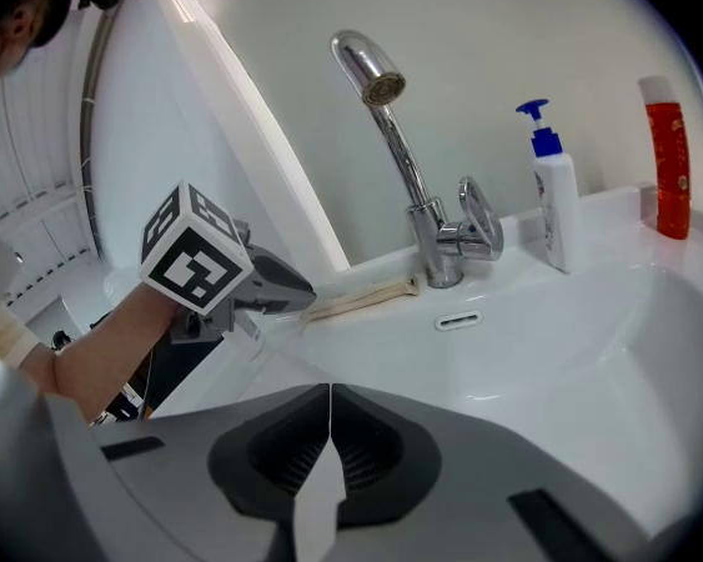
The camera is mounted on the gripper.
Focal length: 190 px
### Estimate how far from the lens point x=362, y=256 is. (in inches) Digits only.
18.8

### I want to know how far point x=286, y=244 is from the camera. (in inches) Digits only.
14.2

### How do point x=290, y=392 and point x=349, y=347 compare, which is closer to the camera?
point x=290, y=392

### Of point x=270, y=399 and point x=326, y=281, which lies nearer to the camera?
point x=270, y=399

